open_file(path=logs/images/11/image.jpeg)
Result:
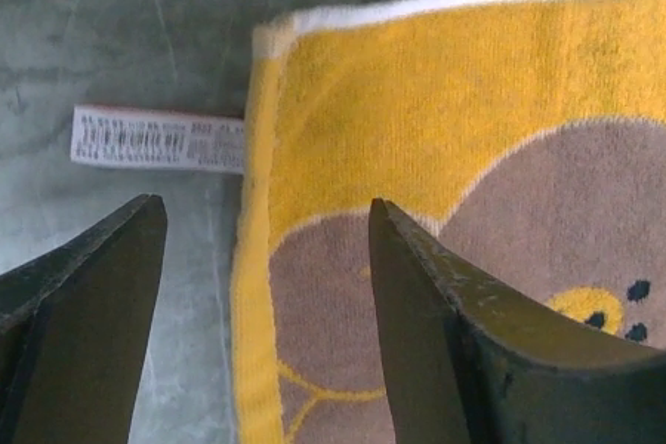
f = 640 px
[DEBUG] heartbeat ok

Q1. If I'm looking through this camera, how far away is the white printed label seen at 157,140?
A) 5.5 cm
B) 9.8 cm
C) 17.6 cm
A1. C

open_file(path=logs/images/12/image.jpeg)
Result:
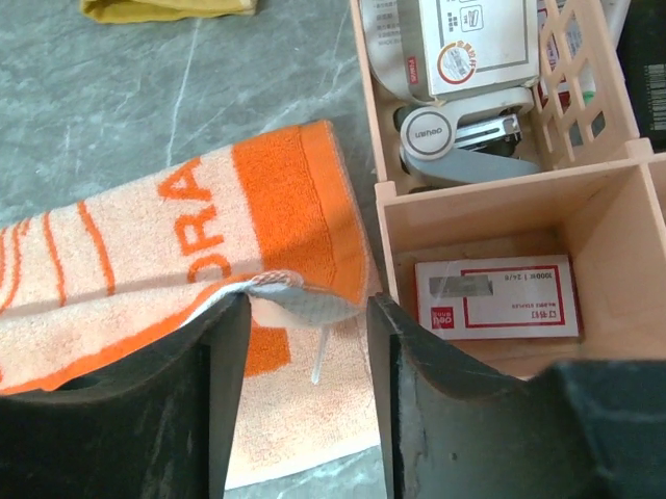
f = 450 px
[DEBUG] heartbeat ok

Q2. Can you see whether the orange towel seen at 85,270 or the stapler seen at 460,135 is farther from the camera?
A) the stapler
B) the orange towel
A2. B

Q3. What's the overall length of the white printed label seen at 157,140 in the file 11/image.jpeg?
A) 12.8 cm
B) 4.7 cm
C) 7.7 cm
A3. B

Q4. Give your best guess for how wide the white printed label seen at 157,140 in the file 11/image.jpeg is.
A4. 1.6 cm.

